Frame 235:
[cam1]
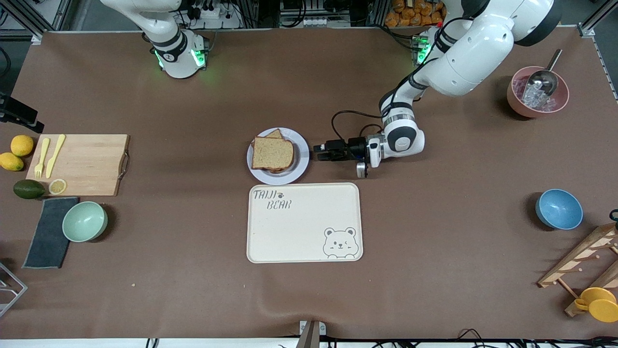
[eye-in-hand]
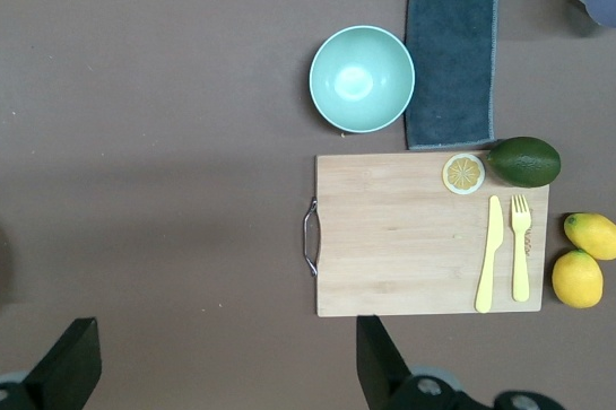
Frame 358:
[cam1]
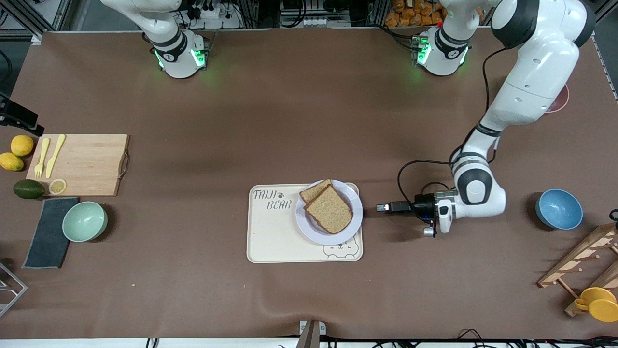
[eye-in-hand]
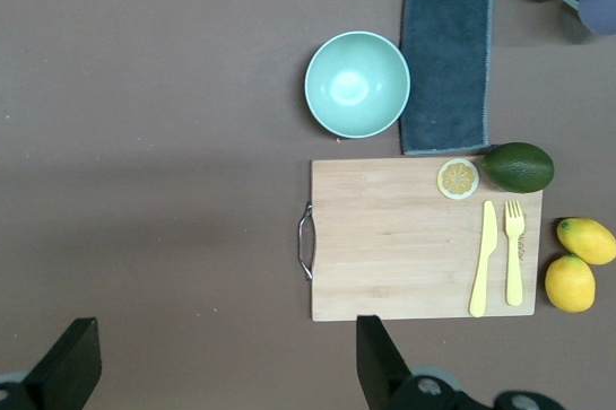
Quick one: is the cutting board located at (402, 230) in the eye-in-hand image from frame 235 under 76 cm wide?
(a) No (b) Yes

(b) Yes

